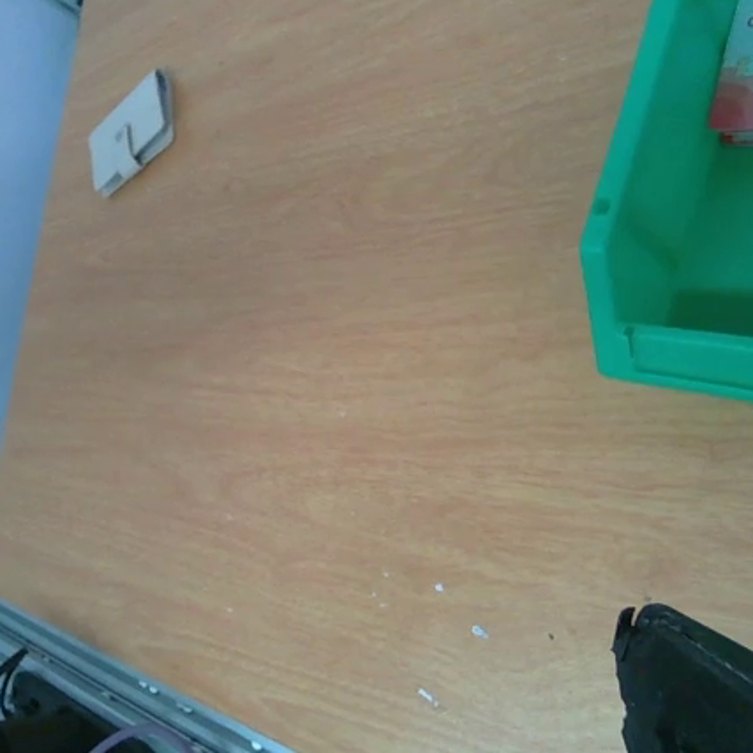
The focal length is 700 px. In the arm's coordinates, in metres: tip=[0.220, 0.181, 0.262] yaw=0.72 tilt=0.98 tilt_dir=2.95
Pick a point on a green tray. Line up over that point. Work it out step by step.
Green tray: at (722, 251)
Spot straight below the gripper: (722, 605)
Error right in the image ~ 0.021 m
Error up in the image ~ 0.147 m
Image right, in the arm's axes = (cos(yaw), sin(yaw)) = (cos(0.72), sin(0.72)) = (0.752, 0.659)
Image up, in the arm's axes = (-sin(yaw), cos(yaw)) = (-0.659, 0.752)
Move = error right * image right + error up * image up = 0.021 * (0.752, 0.659) + 0.147 * (-0.659, 0.752) = (-0.081, 0.124) m
New position = tip + move = (0.220, 0.181) + (-0.081, 0.124) = (0.139, 0.305) m
Distance to move = sqrt((-0.081)**2 + 0.124**2) = 0.148 m
Lined up before moving (within 0.02 m)? 0.148 >= 0.02, so no
